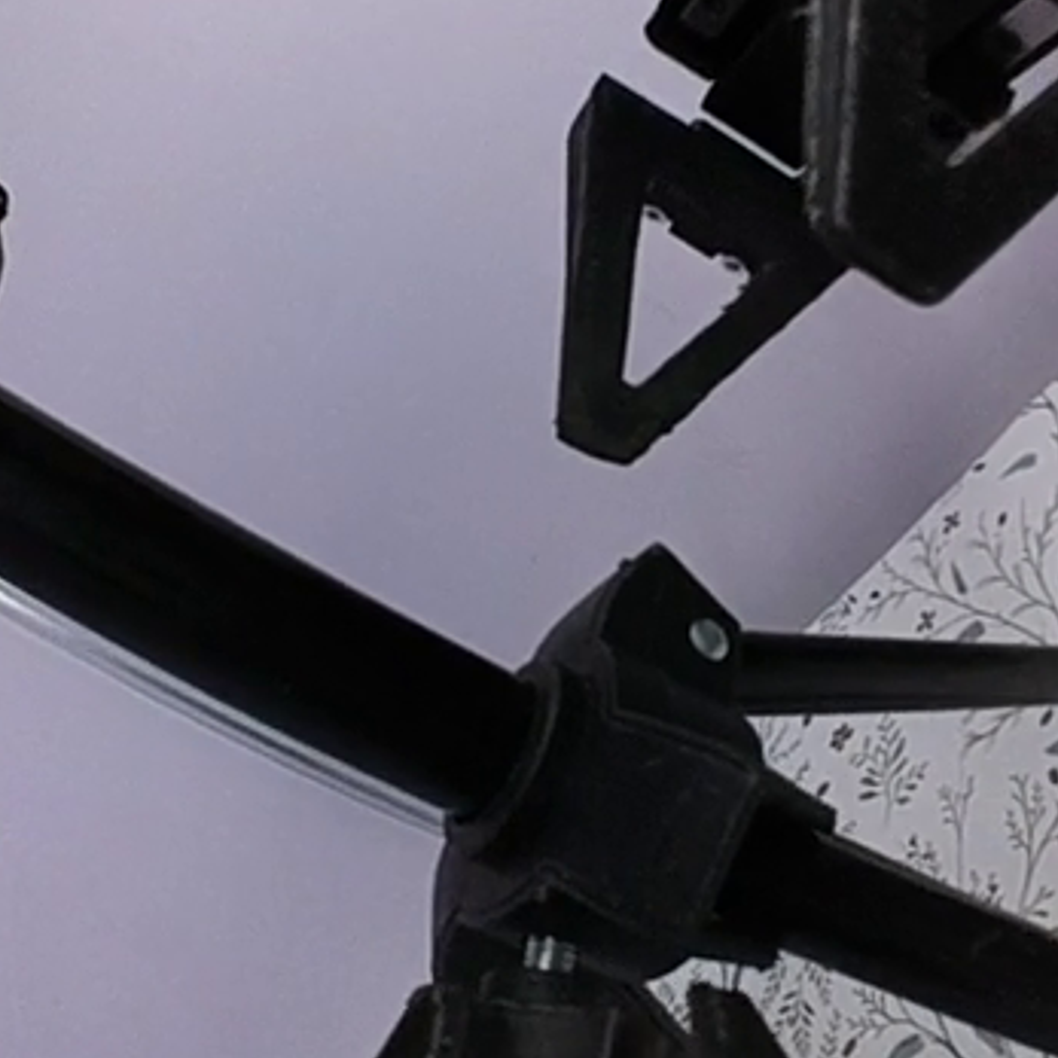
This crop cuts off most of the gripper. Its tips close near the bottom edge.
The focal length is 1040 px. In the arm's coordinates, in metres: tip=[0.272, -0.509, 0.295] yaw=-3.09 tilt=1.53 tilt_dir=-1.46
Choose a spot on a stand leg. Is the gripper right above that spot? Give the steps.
Stand leg: pixel (788, 675)
Spot straight below the gripper: (582, 1032)
Error right in the picture ≈ 0.013 m
Error up in the picture ≈ 0.062 m
Picture right, in the arm's axes = (cos(yaw), sin(yaw)) = (cos(-3.09), sin(-3.09)) = (-0.999, -0.052)
Picture up, in the arm's axes = (-sin(yaw), cos(yaw)) = (0.052, -0.999)
Move = error right · picture right + error up · picture up = 0.013 · (-0.999, -0.052) + 0.062 · (0.052, -0.999) = (-0.010, -0.063) m
New position = tip + move = (0.272, -0.509) + (-0.010, -0.063) = (0.262, -0.572) m
Length of the move = √((-0.010)² + (-0.063)²) = 0.064 m
Lined up (within 0.02 m)? 0.064 ≥ 0.02, so no
